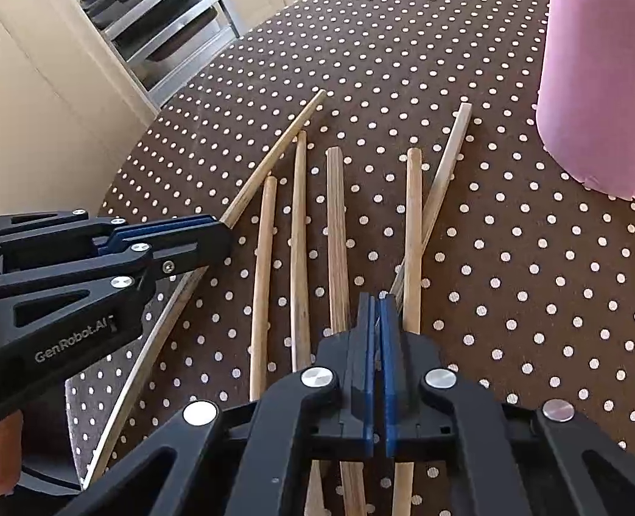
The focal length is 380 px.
The depth of the spot at (106, 129) is 0.283 metres.
Comparing how far the spot at (111, 176) and the spot at (545, 263) are from the camera, the farther is the spot at (111, 176).
When the spot at (311, 376) and the spot at (327, 267) are compared by camera distance, the farther is the spot at (327, 267).
In camera coordinates, the spot at (342, 193) has a depth of 0.147 metres.
Measured from the camera, the spot at (251, 181) is 0.162 metres away.
